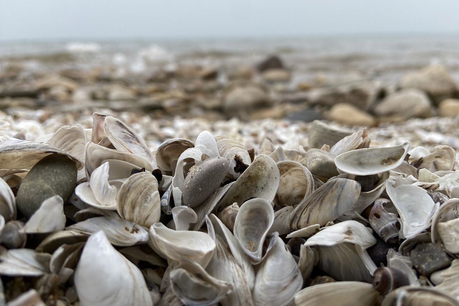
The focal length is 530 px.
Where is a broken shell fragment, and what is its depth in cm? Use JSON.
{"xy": [371, 160], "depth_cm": 16.3}
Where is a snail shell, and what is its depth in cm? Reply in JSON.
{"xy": [388, 279], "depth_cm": 12.9}
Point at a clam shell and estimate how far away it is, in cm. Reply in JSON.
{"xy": [112, 230], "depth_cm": 13.8}
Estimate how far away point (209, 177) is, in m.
0.15
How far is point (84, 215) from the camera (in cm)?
14.6
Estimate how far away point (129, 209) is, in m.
0.14
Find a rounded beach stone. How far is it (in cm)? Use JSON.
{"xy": [47, 182], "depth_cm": 14.2}
